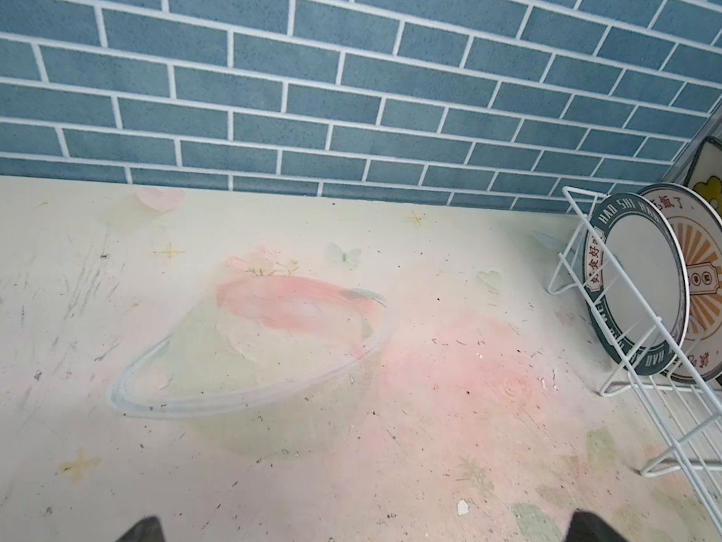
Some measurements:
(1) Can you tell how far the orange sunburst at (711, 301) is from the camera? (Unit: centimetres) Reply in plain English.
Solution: I'd estimate 37.8 cm.
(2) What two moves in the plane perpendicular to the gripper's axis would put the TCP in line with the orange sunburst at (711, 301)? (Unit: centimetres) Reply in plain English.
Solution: You'd move 32.7 cm right and 8.6 cm down.
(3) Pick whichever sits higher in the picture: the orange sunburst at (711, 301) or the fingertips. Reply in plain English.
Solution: The orange sunburst at (711, 301) is higher in the picture.
